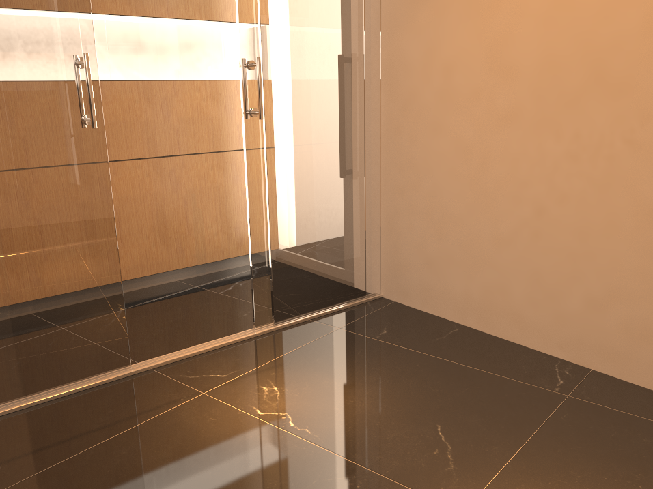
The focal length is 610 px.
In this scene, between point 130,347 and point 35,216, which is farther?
point 130,347

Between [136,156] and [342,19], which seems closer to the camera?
[342,19]

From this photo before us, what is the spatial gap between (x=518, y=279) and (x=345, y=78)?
1.52 metres

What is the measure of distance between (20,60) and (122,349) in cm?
140

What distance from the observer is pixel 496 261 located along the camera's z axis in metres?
3.31

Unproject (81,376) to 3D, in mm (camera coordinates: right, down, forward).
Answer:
(-1173, 635, 2905)

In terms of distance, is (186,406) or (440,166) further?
(440,166)

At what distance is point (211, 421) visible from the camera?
2576 mm

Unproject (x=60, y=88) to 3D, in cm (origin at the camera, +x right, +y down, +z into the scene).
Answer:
(-115, -67, 262)

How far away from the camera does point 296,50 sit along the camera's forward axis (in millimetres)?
3312

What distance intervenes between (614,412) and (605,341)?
1.40 feet

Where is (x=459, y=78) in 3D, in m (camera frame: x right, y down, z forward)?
(0.72, -0.90, 3.30)

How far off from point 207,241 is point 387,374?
6.97ft

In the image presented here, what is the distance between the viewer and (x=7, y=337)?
2665 millimetres

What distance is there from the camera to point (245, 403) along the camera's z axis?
107 inches

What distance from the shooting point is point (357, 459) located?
90.1 inches

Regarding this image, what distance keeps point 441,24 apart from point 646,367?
204 centimetres

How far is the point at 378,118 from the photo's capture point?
3782 millimetres

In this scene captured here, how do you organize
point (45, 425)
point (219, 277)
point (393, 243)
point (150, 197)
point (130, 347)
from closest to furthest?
1. point (45, 425)
2. point (130, 347)
3. point (393, 243)
4. point (150, 197)
5. point (219, 277)

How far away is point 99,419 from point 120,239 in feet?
5.87

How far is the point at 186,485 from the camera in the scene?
84.9 inches

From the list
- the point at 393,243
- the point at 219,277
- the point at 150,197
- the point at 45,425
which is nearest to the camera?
the point at 45,425

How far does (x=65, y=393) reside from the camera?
282 cm
